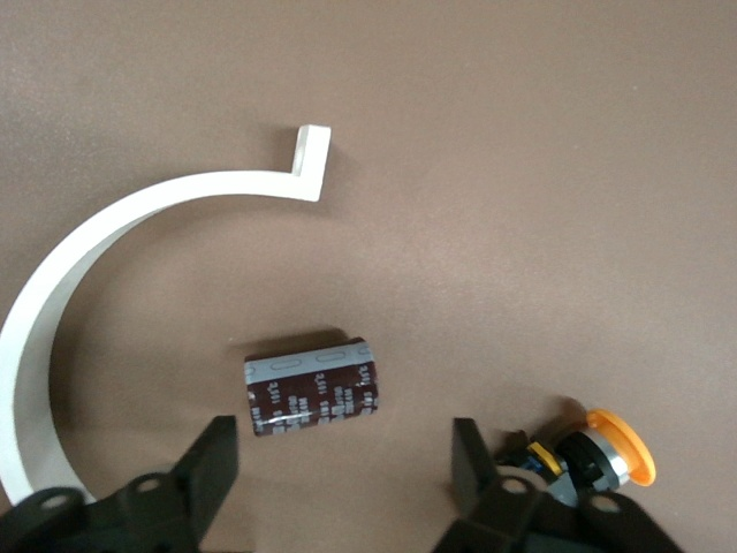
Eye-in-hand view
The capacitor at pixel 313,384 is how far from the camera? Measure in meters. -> 0.155 m
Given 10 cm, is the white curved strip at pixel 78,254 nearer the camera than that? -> nope
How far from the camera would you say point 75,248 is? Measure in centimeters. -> 13.2 cm
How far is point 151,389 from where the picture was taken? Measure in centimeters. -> 16.5 cm
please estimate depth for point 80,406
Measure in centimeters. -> 15.8 cm
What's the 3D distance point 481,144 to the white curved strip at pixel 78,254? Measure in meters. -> 0.156 m
